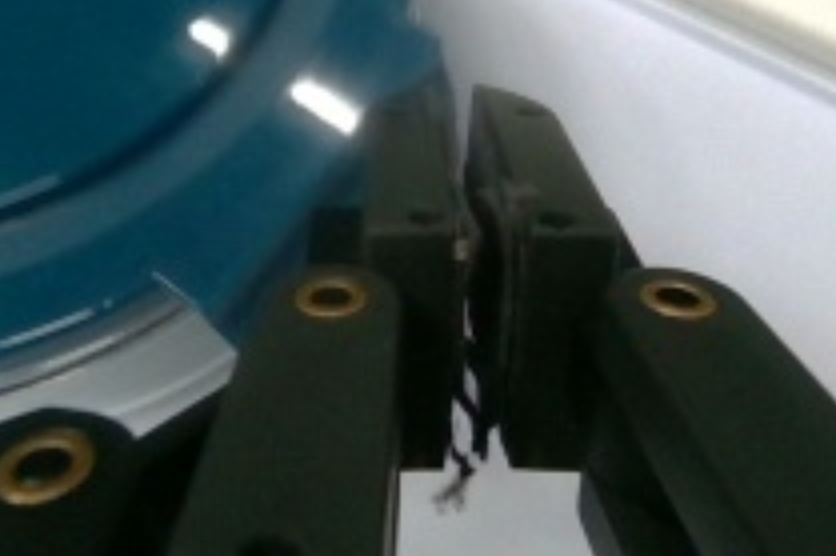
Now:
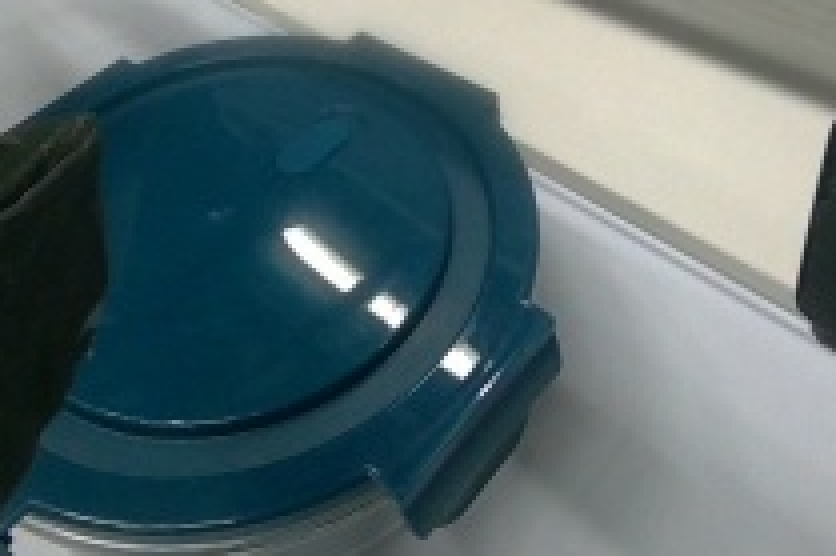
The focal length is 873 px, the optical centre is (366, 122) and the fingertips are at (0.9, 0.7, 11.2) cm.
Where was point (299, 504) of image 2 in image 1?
[50, 330]
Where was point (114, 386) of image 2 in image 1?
out of view
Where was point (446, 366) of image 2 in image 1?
[278, 117]
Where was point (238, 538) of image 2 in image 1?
out of view
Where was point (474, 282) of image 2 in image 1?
out of view
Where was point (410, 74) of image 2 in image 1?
out of view
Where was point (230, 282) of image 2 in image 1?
out of view
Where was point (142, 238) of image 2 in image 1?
out of view
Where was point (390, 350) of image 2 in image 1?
[198, 101]
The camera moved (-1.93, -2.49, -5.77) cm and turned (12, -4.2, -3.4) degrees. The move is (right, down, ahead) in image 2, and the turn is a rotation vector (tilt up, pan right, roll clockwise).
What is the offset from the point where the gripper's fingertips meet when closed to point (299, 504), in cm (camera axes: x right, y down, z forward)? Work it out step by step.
Match in image 1: (50, 330)
Lens distortion: small
With the camera's turn undone = (50, 330) rotated by (-12, 4.2, 3.4) degrees = (83, 509)
Parallax in x = 83 − 299 = -216 px
Pixels from centre = 83 − 366 = -283 px
Depth = (focal length × move right − pixels from centre × move ahead) / parallax = (873 × (-1.93) − (-283) × (-5.77)) / (-216) = (-1684.89 − 1632.91) / (-216) = -3317.8 / (-216) = 15.4 cm
Right of the camera = (x − centre x) × depth / focal length = (299 − 366) × 15.4 / 873 = -1.2 cm
Down from the camera = (y − centre y) × depth / focal length = (504 − 122) × 15.4 / 873 = 6.7 cm
Offset = (right, down, depth) − fingertips = (-1.2, 6.7, 15.4) − (0.9, 0.7, 11.2) = (-2.1, 6.0, 4.2) cm
Would the fingertips close on that exact spot? no
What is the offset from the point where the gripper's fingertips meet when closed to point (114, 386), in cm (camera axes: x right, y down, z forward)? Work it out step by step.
Match in image 1: out of view, so can't triangulate
Depth ≈ 17.4 cm
Right of the camera = (x − centre x) × depth / focal length = (114 − 366) × 17.4 / 873 = -5.0 cm
Down from the camera = (y − centre y) × depth / focal length = (386 − 122) × 17.4 / 873 = 5.3 cm
Offset = (right, down, depth) − fingertips = (-5.0, 5.3, 17.4) − (0.9, 0.7, 11.2) = (-5.9, 4.6, 6.2) cm
Would the fingertips close on that exact spot? no
